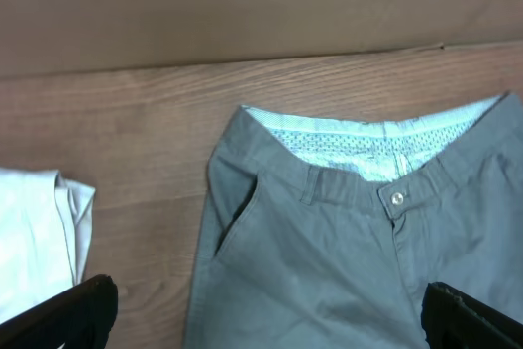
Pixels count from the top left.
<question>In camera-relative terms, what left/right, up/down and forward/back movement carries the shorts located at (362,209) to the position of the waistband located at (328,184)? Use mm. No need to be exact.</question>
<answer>Left 41 millimetres, then up 30 millimetres, then forward 1 millimetre</answer>
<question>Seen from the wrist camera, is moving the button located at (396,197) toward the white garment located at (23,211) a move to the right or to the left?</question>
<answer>Left</answer>
